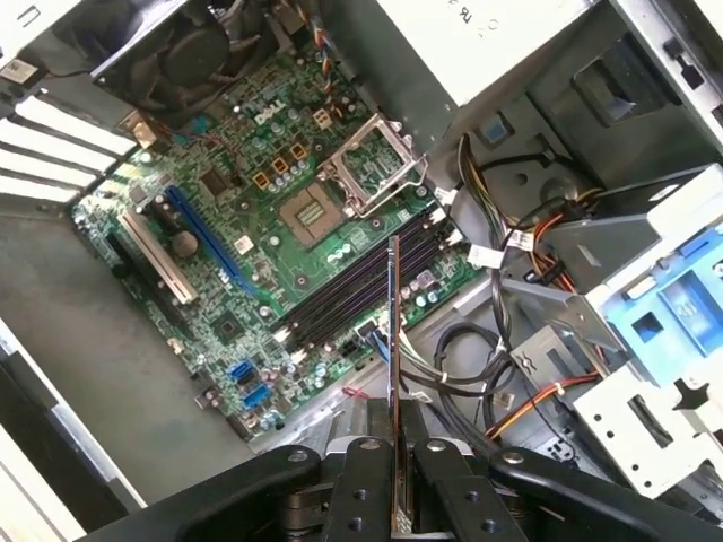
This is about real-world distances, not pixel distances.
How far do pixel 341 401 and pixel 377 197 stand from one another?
0.560ft

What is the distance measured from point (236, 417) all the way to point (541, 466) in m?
0.307

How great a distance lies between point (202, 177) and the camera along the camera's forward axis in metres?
0.354

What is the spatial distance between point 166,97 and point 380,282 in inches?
7.57

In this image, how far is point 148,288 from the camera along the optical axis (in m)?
0.357

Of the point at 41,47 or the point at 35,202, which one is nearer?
the point at 41,47

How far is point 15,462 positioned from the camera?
8.10 inches

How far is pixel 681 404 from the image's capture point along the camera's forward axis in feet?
0.683

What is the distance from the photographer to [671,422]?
209 mm

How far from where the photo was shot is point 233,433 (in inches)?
14.29

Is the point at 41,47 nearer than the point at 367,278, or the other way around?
the point at 41,47

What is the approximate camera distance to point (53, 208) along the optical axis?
1.144 ft

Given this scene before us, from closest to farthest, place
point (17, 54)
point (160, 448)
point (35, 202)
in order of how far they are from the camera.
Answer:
point (17, 54)
point (160, 448)
point (35, 202)

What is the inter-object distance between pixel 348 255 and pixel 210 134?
146 mm

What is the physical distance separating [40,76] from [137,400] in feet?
0.651

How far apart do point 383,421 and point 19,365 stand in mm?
183

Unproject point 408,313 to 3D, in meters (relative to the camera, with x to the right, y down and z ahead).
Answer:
(0.037, 0.030, 0.355)

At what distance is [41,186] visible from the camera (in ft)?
1.042

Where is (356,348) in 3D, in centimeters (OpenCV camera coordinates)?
(-0.4, 5.6, 34.7)

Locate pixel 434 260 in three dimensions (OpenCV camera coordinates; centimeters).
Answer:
(5.7, -1.2, 35.2)

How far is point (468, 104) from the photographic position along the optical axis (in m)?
0.214

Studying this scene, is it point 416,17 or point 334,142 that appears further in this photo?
point 334,142

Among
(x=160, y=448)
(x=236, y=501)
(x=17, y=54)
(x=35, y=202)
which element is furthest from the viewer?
(x=35, y=202)
